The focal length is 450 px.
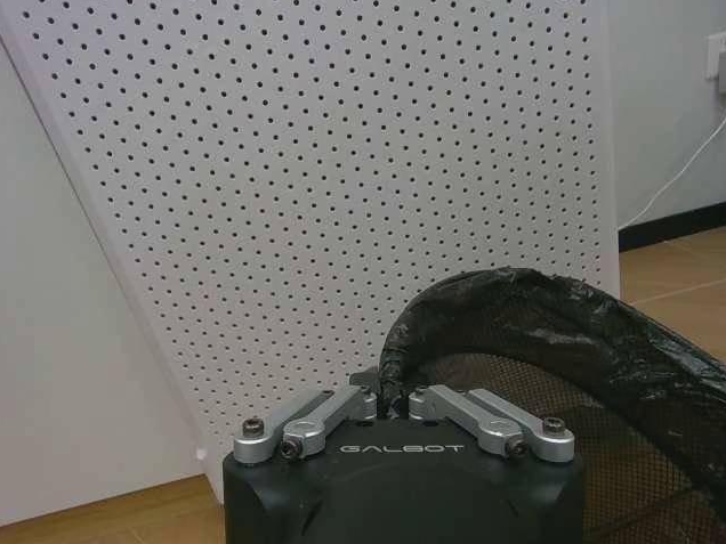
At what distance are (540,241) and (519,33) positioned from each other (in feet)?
0.664

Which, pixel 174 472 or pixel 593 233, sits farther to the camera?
pixel 174 472

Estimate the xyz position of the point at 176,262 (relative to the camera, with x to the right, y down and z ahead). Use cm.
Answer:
(-18.7, -0.9, 44.8)

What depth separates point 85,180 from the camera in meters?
0.415

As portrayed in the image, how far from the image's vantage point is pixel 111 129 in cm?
40.3

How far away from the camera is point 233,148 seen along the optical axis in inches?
16.45

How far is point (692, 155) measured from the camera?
101.8 centimetres

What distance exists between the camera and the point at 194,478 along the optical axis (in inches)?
27.97

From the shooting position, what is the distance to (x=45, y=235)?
472 mm

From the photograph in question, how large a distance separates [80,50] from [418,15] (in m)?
0.291

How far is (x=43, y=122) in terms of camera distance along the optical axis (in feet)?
1.318

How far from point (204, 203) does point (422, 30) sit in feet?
0.840

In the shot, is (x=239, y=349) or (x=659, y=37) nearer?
(x=239, y=349)

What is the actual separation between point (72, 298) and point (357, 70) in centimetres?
39.4

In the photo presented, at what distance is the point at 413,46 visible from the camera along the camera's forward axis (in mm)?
403

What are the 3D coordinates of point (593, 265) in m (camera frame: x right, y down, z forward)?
(0.254, -0.007, 0.494)

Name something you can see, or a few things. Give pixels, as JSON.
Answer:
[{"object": "bin", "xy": [546, 363]}]

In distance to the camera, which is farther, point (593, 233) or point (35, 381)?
point (35, 381)
